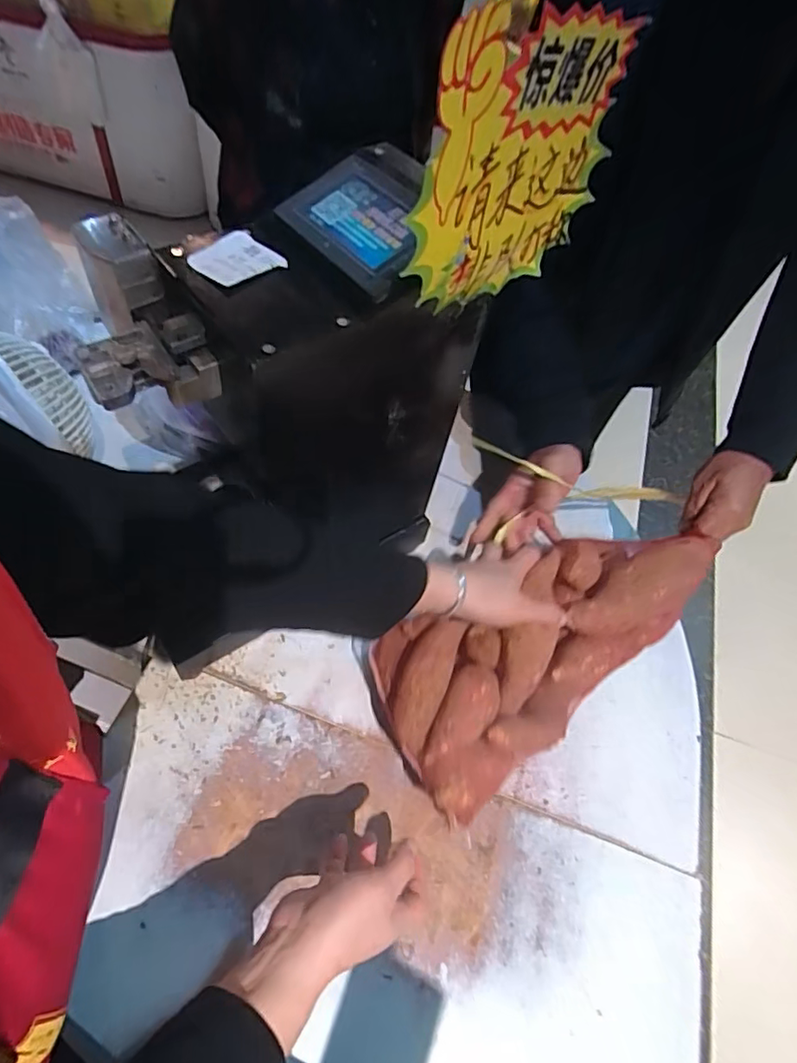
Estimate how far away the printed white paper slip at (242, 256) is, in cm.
40.6
